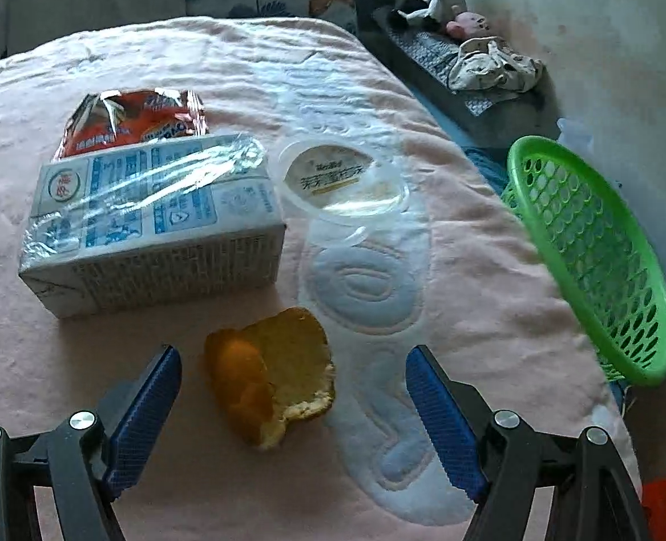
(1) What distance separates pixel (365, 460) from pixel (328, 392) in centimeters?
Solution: Approximately 3.5 centimeters.
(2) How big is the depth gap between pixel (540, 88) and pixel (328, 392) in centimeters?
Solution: Approximately 72.0 centimeters.
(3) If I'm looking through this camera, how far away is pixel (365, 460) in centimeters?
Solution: Approximately 12.6 centimeters.
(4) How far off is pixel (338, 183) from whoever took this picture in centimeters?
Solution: Approximately 17.6 centimeters.
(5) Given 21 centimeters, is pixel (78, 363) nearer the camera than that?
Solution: Yes.
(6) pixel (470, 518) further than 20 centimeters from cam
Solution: No.
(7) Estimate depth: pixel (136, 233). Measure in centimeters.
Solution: Approximately 11.1 centimeters.
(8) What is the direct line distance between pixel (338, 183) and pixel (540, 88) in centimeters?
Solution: Approximately 106.1 centimeters.
